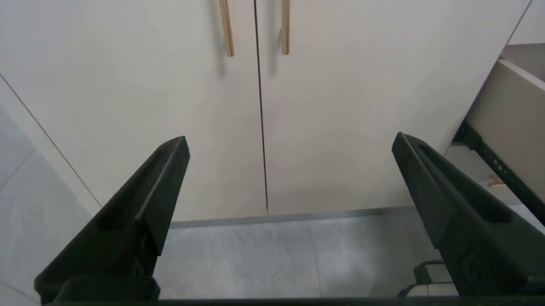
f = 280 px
What's the z-distance of the double cabinet doors near (259, 93) from the camera? -> 45.5 centimeters.
Would you say the surface at (86, 133) is behind the surface at (186, 277), depth-wise, from the camera's view? -> No.
Tell me how far into the scene the surface at (506, 52) sits, measured from the camera. -> 44.7 centimeters.
How much distance separates the camera from the surface at (270, 186)? -> 62.3 centimeters.
Distance of the surface at (293, 259) from the lens? -> 71.6 centimeters.
